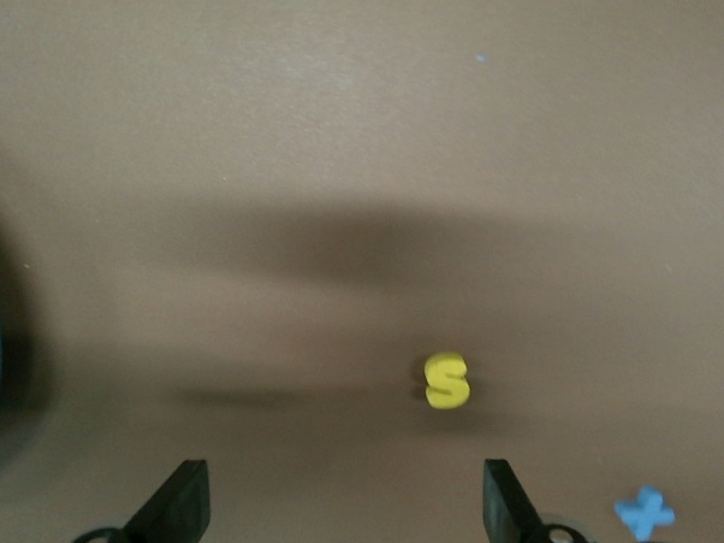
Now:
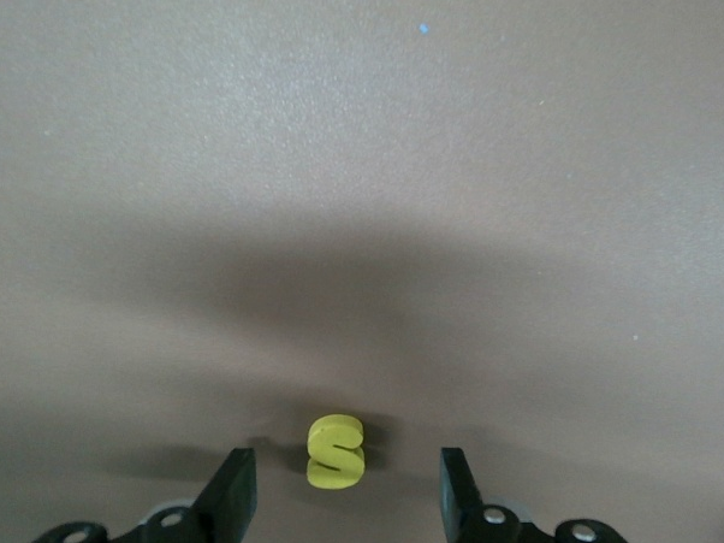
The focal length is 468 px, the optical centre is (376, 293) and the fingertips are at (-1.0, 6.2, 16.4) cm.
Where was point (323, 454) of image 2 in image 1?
[438, 382]
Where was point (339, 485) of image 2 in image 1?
[452, 405]
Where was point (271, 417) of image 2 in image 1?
[394, 357]
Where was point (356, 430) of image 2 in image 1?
[461, 362]
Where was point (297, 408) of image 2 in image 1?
[414, 349]
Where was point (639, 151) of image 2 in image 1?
[658, 122]
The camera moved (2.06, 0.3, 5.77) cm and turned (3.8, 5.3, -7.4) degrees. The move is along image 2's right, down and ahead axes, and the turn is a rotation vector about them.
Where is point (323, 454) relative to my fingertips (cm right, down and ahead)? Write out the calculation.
Match in image 1: (438, 382)
Lens distortion: small
Without the rotation = (438, 382) rotated by (-3.8, -5.3, 7.4) degrees = (381, 418)
Parallax in x = 381 - 323 = 58 px
Pixels from centre = 381 - 376 = 5 px
Depth = (focal length * move right - pixels from centre * move ahead) / parallax = (468 * 2.06 - 5 * 5.77) / 58 = (964.08 - 28.85) / 58 = 935.23 / 58 = 16.1 cm
Right of the camera = (x - centre x) * depth / focal length = (323 - 376) * 16.1 / 468 = -1.8 cm
Down from the camera = (y - centre y) * depth / focal length = (454 - 293) * 16.1 / 468 = 5.5 cm
From the fingertips = (right, down, depth) - fingertips = (-1.8, 5.5, 16.1) - (-1.0, 6.2, 16.4) = (-0.8, -0.7, -0.3) cm
Between the fingers? yes
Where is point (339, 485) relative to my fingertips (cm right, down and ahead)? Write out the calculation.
Match in image 1: (452, 405)
Lens distortion: small
Without the rotation = (452, 405) rotated by (-3.8, -5.3, 7.4) degrees = (392, 443)
Parallax in x = 392 - 339 = 53 px
Pixels from centre = 392 - 376 = 16 px
Depth = (focal length * move right - pixels from centre * move ahead) / parallax = (468 * 2.06 - 16 * 5.77) / 53 = (964.08 - 92.32) / 53 = 871.76 / 53 = 16.4 cm
Right of the camera = (x - centre x) * depth / focal length = (339 - 376) * 16.4 / 468 = -1.3 cm
Down from the camera = (y - centre y) * depth / focal length = (485 - 293) * 16.4 / 468 = 6.7 cm
From the fingertips = (right, down, depth) - fingertips = (-1.3, 6.7, 16.4) - (-1.0, 6.2, 16.4) = (-0.3, 0.5, 0.0) cm
Between the fingers? yes
